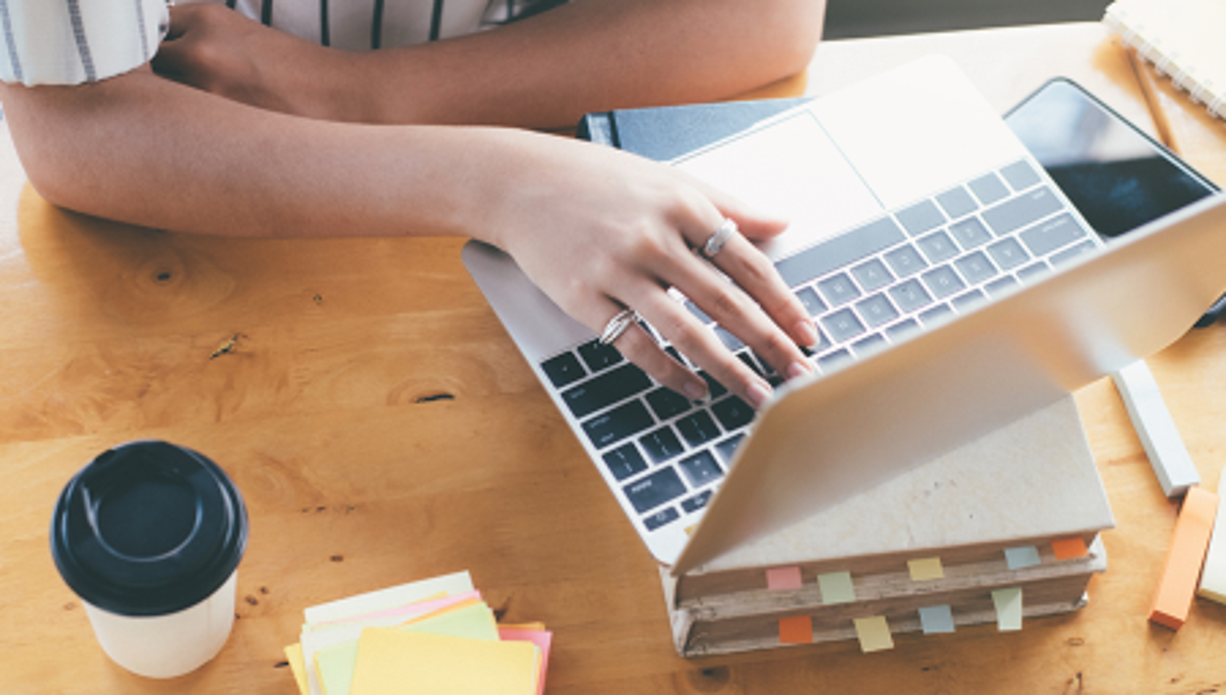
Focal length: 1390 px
- What is the distance between the white paper cup located at 153,554 and the stack of book located at 914,551, measured point to point? (in inches)
- Just about 13.3 inches.
- Could you tell me whether the white paper cup located at 153,554 would fit into a gap 3 inches wide?
- Nope.
- The laptop keyboard located at 848,325 — real length? (in inches)
- Looks like 10.6 inches.
- Estimate the physical length of the stack of book located at 914,551 from the picture. (in inches)
- around 8.4 inches
- Is the white paper cup located at 153,554 farther from the camera than the laptop keyboard located at 848,325, or is it the other way around?
- That would be the laptop keyboard.
